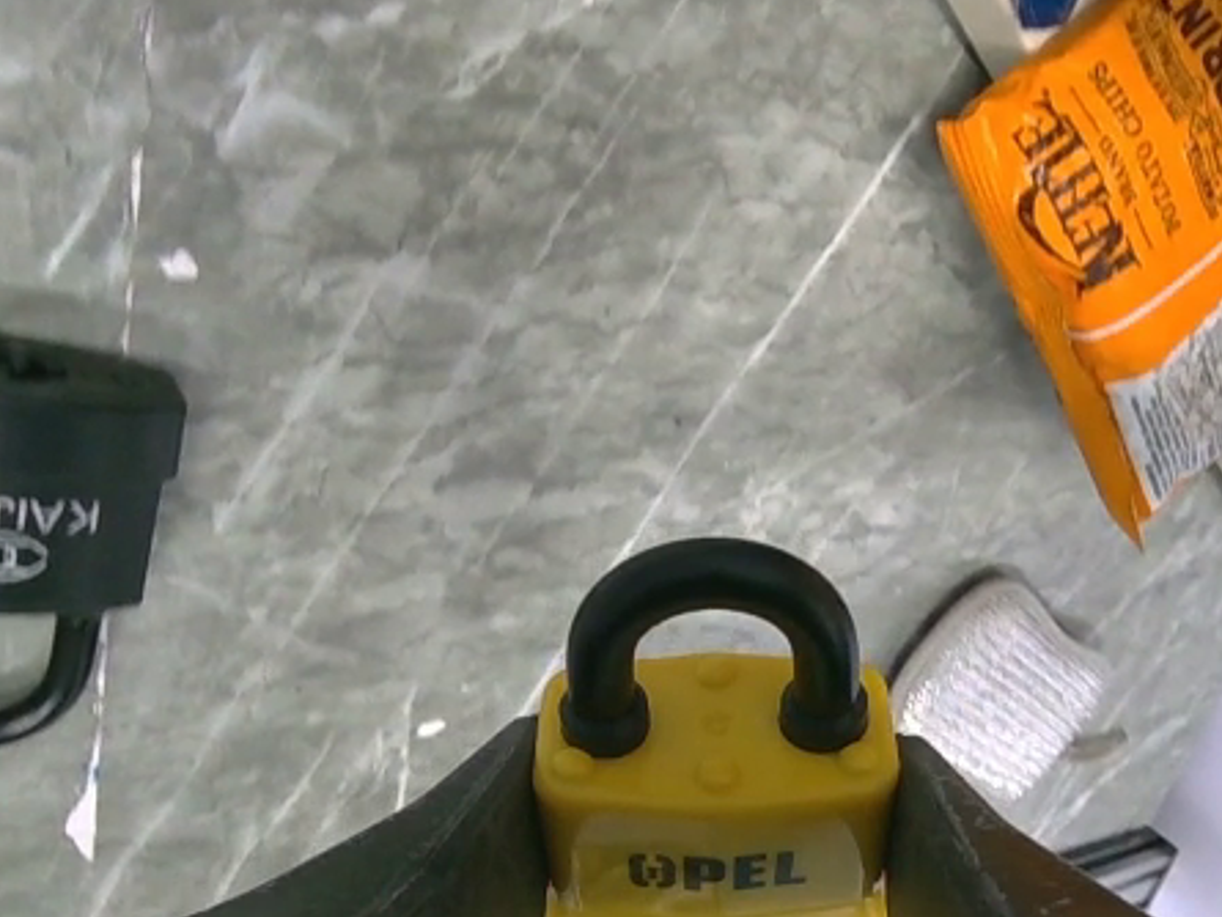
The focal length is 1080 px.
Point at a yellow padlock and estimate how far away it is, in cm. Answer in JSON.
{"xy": [712, 792], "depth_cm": 12.4}
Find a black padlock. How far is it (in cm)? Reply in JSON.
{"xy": [37, 443], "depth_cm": 19.2}
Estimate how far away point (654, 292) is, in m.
0.283
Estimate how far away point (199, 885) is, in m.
0.292
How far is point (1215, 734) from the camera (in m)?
0.708
